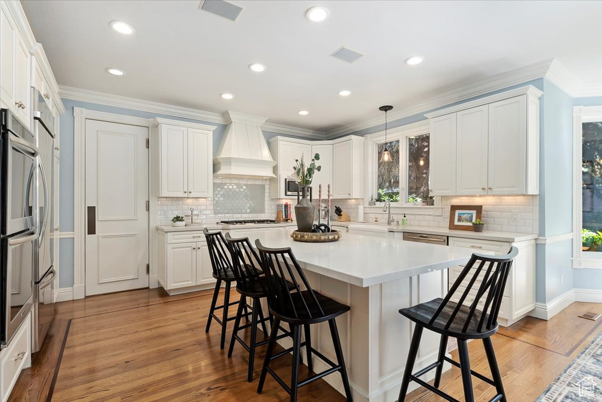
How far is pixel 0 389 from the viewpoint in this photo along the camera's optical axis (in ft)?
5.79

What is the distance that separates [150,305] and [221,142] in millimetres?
2592

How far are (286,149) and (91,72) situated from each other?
2.93 metres

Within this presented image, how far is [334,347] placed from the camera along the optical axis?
2.07m

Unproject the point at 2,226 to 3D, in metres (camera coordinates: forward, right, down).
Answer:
(1.72, -1.63, 0.14)

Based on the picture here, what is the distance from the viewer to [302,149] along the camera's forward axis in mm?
5684

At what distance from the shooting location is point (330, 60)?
3.17 m

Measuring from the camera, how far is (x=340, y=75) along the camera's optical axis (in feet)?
11.6

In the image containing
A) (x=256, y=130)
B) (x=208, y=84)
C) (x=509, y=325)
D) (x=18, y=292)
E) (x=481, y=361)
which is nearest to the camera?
(x=18, y=292)

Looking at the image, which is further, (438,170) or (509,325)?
(438,170)

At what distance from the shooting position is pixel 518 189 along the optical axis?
3264 millimetres

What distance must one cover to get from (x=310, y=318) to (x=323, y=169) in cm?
421

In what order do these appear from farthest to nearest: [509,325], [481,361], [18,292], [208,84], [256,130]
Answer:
[256,130], [208,84], [509,325], [481,361], [18,292]

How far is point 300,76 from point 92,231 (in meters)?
3.34

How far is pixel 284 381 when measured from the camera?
2.21 metres

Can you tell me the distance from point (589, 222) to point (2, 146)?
574 cm

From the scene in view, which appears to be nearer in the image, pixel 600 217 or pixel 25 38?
pixel 25 38

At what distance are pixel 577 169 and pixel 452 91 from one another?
5.80ft

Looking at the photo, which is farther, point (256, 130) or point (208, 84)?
point (256, 130)

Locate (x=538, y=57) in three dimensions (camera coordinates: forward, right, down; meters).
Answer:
(3.12, 2.36, -1.42)

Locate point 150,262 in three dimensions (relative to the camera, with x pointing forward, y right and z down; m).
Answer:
(4.52, -2.16, 0.89)

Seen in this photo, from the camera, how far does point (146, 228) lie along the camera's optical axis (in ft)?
14.8

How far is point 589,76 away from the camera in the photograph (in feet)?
11.8
